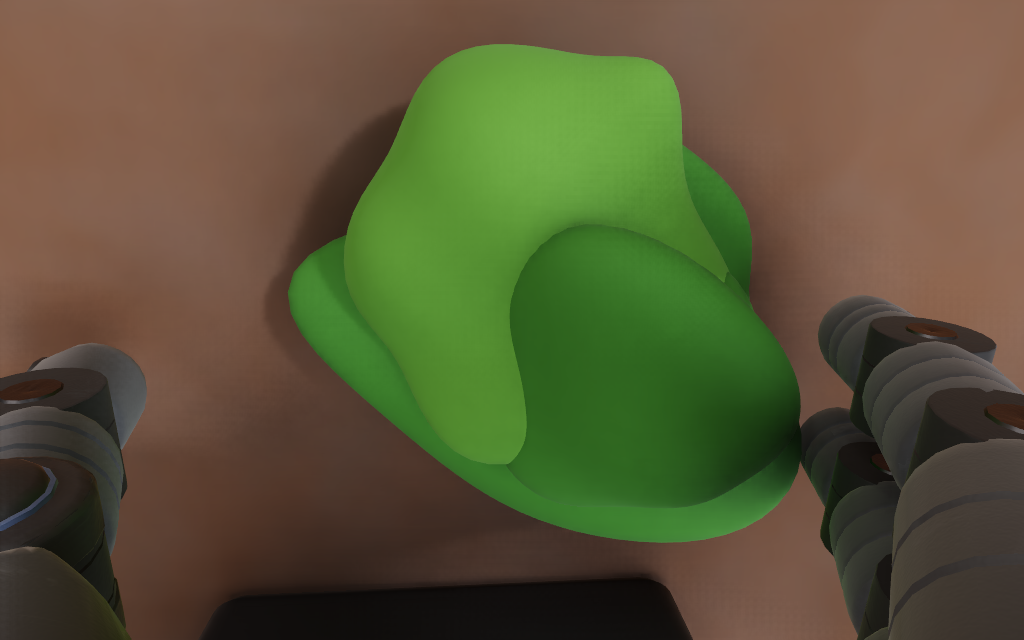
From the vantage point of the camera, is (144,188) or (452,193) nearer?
(452,193)

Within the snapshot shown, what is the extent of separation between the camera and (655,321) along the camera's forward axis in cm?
8.8

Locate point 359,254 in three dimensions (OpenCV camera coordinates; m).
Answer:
(-0.029, -0.013, 0.121)

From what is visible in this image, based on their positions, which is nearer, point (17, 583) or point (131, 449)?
point (17, 583)

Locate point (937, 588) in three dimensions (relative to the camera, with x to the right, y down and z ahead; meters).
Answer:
(0.041, 0.026, 0.060)

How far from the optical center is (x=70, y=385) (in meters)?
0.120

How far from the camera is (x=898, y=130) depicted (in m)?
0.171

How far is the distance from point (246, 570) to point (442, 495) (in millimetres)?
69

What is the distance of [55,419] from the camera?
10.7 cm

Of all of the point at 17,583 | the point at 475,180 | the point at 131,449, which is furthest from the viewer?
the point at 131,449

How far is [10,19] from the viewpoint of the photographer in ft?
0.488

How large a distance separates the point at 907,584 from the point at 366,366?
10.9 cm

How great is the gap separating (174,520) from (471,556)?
9.4 cm

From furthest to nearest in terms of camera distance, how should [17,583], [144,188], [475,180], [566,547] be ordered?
[566,547]
[144,188]
[475,180]
[17,583]

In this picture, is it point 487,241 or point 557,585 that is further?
point 557,585

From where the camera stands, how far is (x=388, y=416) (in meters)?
0.151

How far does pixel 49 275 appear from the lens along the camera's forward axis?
0.554 ft

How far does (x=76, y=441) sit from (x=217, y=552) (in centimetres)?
11.2

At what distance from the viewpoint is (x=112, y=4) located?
5.88 inches

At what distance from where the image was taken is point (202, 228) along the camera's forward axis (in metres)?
0.167

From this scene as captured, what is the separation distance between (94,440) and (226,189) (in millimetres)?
78

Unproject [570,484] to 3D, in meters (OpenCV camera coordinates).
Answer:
(0.011, 0.031, 0.118)

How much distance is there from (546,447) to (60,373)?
98 mm
